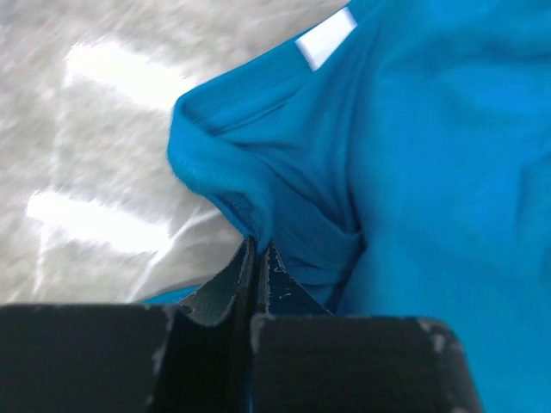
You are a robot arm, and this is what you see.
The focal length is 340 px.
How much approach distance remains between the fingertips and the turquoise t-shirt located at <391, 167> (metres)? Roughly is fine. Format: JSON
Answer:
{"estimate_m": 0.03}
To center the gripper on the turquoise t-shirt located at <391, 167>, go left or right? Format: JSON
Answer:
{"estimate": "right"}
